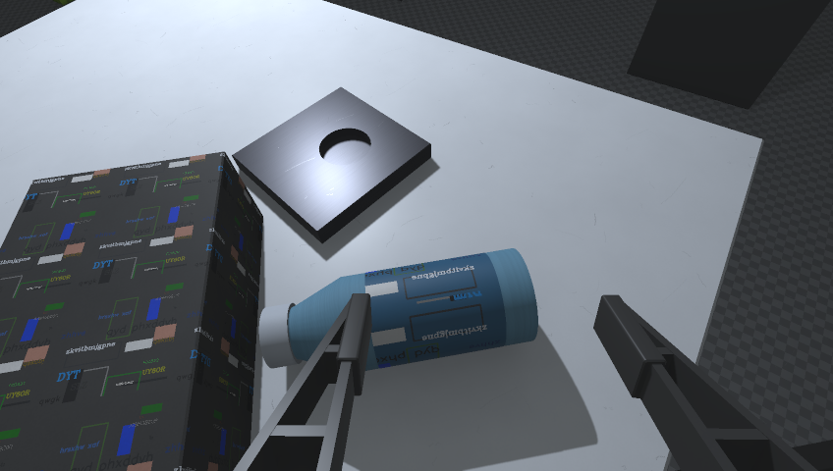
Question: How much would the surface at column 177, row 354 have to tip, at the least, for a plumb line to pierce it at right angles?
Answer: around 0 deg

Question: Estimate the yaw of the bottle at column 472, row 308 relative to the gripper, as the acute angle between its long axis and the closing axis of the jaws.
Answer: around 10 deg

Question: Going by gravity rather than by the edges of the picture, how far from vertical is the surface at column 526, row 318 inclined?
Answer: around 38 deg

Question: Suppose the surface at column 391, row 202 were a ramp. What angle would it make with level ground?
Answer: around 0 deg

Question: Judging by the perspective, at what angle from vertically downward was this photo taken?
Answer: around 34 deg

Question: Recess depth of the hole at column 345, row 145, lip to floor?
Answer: around 7 millimetres

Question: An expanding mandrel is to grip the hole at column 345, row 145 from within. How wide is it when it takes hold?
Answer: around 37 millimetres

